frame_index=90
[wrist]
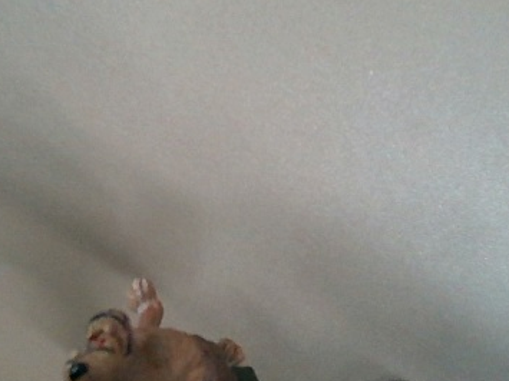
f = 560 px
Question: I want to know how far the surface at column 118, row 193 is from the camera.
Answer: 22.0 cm

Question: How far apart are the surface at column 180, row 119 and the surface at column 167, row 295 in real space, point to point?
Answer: 7.4 cm

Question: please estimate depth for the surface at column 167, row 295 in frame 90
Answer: 23.1 cm

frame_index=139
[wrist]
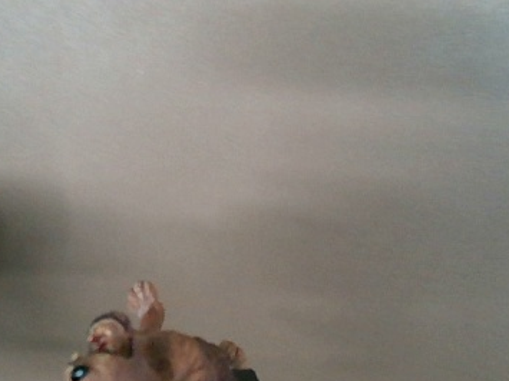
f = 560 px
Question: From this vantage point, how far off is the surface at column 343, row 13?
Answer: 23.7 cm

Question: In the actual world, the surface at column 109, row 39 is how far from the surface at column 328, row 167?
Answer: 11.1 cm

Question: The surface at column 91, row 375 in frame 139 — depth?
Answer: 10.1 cm

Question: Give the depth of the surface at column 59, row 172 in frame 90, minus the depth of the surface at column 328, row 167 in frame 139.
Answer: -3.8 cm

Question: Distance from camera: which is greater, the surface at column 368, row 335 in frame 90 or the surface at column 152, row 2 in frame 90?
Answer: The surface at column 368, row 335 in frame 90

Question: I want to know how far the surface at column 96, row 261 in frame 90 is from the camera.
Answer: 22.6 cm

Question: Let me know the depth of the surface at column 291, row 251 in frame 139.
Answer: 26.7 cm

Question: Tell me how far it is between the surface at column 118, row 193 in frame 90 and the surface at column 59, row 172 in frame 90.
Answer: 2.5 cm

